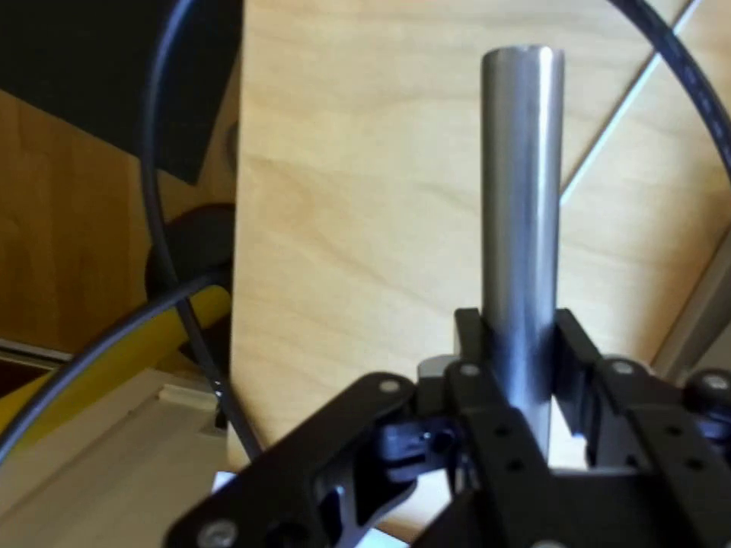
[request] how far between the surface at (618,474) and the surface at (686,144)
I need it in centimeters.
[reply] 16.1 cm
[request] Could you check which is nearer to the camera, the surface at (466,187) or the steel handle located at (522,189)?
[reply] The steel handle located at (522,189)
[request] The surface at (686,144) closer than 30 cm to the lens? (yes/no)
[reply] Yes
[request] distance the surface at (277,468) and the steel handle located at (522,189)
I need it in centimeters.
[reply] 8.9 cm
